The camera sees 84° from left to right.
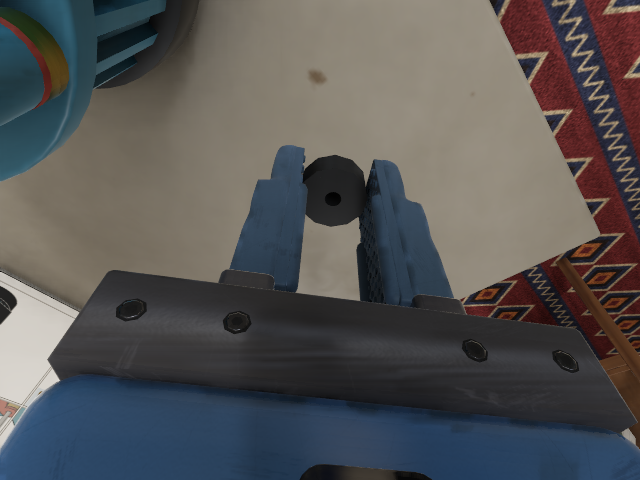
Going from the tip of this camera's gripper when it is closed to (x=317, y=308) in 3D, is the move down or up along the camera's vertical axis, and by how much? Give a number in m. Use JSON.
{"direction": "down", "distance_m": 0.037}

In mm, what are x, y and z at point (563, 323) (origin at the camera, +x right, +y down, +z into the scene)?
(1104, 379, 1612)

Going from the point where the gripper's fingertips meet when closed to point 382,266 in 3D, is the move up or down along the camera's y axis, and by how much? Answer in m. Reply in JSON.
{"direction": "down", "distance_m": 0.032}

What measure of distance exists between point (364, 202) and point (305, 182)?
2.5 centimetres

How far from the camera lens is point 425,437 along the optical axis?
0.167ft

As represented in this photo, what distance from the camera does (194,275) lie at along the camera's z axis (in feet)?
1.130

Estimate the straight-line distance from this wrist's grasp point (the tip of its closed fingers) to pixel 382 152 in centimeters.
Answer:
11.9

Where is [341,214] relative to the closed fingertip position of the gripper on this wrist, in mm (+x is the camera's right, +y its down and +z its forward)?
(3, 14, -3)

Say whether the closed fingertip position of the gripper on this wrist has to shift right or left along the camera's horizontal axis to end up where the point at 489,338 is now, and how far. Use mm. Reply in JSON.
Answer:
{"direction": "right", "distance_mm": 27}

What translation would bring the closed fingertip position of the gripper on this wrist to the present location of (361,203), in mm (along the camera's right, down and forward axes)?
(11, 10, -7)

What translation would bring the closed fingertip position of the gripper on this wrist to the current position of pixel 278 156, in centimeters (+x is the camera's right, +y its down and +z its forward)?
(-2.1, -0.7, -1.9)

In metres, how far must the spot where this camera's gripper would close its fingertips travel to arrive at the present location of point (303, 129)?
0.111

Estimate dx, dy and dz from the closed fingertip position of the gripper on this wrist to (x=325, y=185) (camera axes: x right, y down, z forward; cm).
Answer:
(-0.4, 0.3, -1.2)

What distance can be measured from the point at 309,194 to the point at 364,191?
22mm

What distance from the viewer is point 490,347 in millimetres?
66

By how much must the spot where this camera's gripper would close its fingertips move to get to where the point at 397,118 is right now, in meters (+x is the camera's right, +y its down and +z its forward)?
(0.047, -0.058, 0.090)

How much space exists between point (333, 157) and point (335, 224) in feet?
0.092

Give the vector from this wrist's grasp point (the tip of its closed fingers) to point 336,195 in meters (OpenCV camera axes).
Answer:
(0.001, 0.006, -0.001)

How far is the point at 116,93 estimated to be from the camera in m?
0.236

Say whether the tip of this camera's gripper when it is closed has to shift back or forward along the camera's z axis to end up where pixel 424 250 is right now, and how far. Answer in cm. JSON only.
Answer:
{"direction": "back", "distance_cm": 5.0}
